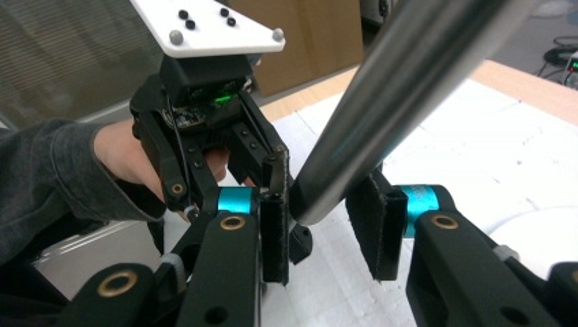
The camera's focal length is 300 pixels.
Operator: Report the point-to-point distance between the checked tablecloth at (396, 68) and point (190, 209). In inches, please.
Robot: This photo doesn't show any checked tablecloth.
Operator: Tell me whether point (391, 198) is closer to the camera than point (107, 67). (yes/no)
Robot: Yes.
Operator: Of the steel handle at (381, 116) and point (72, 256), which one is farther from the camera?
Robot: Point (72, 256).
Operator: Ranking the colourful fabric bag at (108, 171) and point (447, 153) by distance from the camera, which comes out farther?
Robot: The camera can't see the colourful fabric bag from here.
